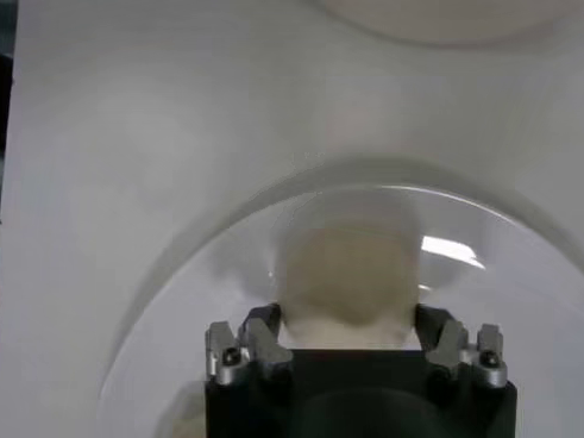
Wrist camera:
Prompt: Would you say the point at 143,354 is behind the point at 276,121, depth-wise, from the camera's view?
Response: No.

Prompt: I want to know how far the point at 322,107 is from the camera. Measure in cm.
Response: ~25.7 centimeters.

Prompt: How far away from the viewer does the point at 283,277 sit? Measure in cm.
Response: ~24.3 centimeters.

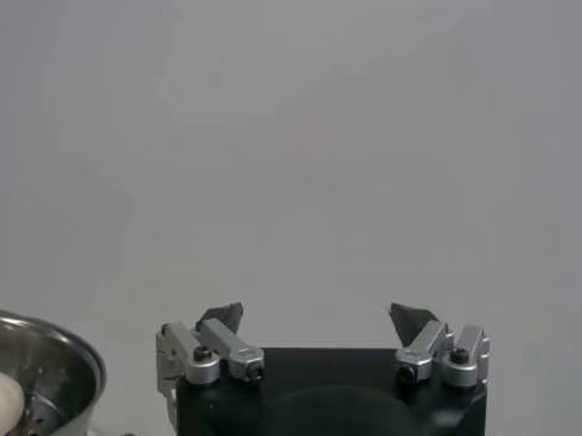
Prompt: Would you say the point at 408,148 is behind the point at 180,305, depth-wise, from the camera's view?
Response: No.

Prompt: I want to know how far the point at 179,194 is from the camera. Measure in cm.
Response: ~62.4 centimeters.

Prompt: How far away from the viewer does the point at 206,102 sit? Measure in cm.
Response: ~62.6 centimeters.

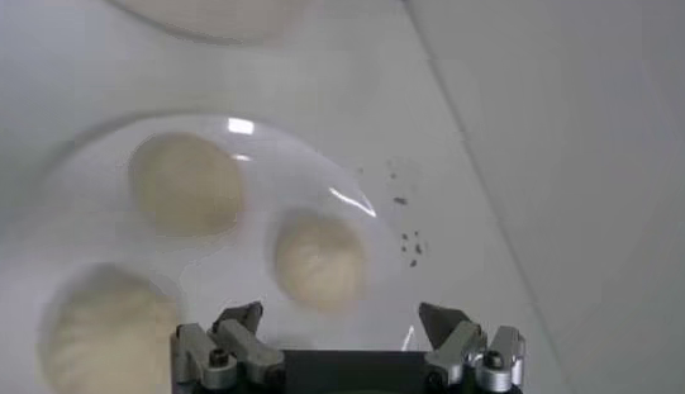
Prompt: Would you say the point at 518,27 is behind the point at 28,311, depth-wise, from the camera's view?
Response: Yes.

Prompt: I want to know how far the point at 503,313 is from the camera. Measure in cm.
Response: ~46.8 centimeters.

Prompt: How far away from the viewer does the point at 147,321 sit? Measure in cm.
Response: ~27.7 centimeters.

